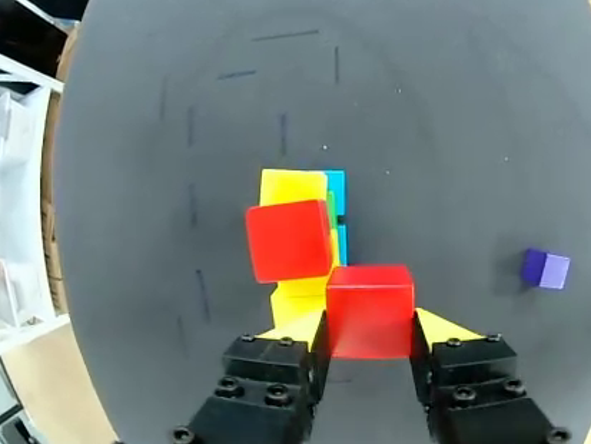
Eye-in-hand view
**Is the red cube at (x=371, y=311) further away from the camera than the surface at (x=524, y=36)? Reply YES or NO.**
NO

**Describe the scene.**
A black two-fingered gripper holds a red block over a dark tabletop, next to a stack of yellow, blue, green and red blocks. A lone purple block sits off to the right, and short dark lines are marked on the table. White objects and a light wooden surface show along the left edge.

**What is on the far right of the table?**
It is a small purple cube.

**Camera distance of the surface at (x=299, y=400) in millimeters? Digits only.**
70

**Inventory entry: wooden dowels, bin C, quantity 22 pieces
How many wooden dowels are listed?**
The entry lists 22 pieces.

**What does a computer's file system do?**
It organizes how data is stored and retrieved as files on a storage device.

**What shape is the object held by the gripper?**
A cube.

